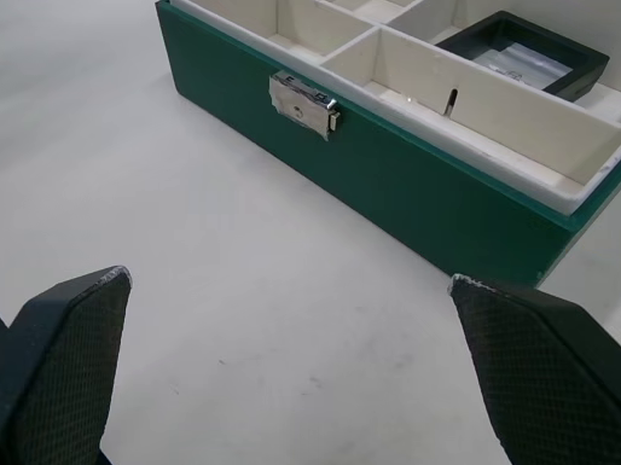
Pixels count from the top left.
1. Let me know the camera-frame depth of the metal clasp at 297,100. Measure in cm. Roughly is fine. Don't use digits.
Twenty centimetres
